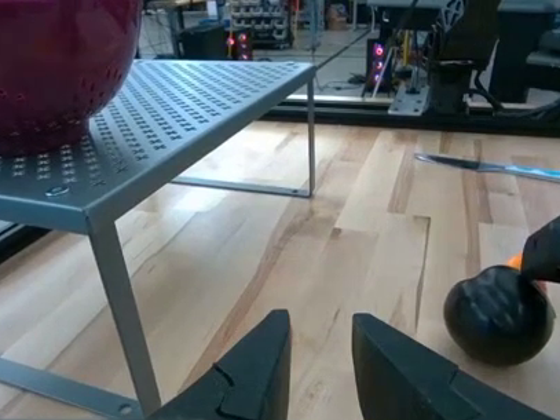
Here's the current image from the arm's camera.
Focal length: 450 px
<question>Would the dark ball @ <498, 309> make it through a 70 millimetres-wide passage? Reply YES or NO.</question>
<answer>YES</answer>
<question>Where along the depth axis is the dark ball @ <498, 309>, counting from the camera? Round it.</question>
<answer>10 inches</answer>
